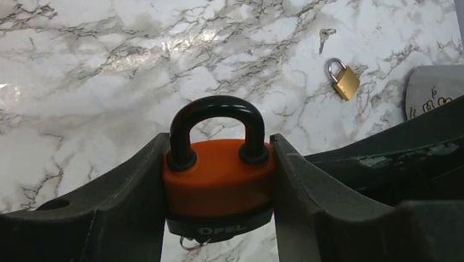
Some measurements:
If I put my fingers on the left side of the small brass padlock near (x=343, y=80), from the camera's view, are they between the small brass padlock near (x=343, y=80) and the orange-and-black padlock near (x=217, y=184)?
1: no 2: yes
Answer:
2
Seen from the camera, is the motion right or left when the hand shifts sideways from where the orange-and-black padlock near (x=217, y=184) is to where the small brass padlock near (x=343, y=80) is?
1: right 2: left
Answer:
1
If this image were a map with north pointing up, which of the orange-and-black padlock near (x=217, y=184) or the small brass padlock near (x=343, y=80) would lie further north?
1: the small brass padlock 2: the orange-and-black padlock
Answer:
1
